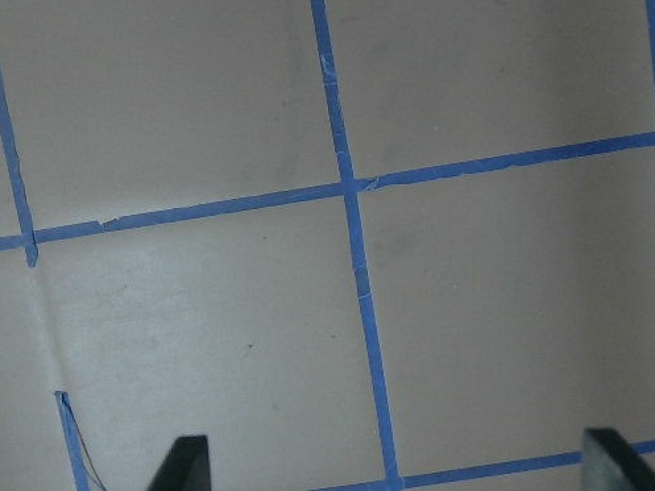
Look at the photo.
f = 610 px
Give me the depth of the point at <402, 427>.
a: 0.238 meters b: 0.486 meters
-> b
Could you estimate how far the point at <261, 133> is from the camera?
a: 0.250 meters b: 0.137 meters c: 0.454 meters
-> c
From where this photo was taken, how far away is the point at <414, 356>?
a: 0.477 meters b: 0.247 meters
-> a
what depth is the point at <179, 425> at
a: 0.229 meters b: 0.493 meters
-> b
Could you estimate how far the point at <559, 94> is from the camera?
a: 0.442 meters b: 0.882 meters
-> a
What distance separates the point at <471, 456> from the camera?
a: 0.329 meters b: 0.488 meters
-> b
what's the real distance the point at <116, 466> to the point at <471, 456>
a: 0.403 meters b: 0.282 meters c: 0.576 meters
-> b
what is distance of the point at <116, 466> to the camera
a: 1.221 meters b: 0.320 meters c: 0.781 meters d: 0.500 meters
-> d
